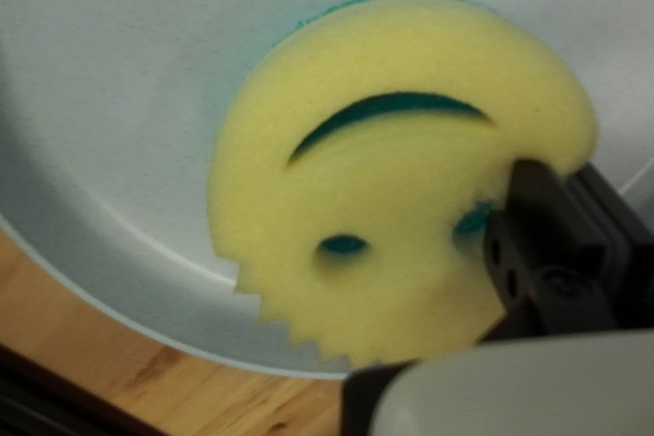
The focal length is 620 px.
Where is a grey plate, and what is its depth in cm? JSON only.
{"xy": [87, 16], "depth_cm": 16.6}
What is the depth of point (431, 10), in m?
0.13
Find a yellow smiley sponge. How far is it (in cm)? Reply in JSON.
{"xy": [391, 108], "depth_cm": 14.5}
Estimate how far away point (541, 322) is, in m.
0.10
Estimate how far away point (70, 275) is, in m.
0.18
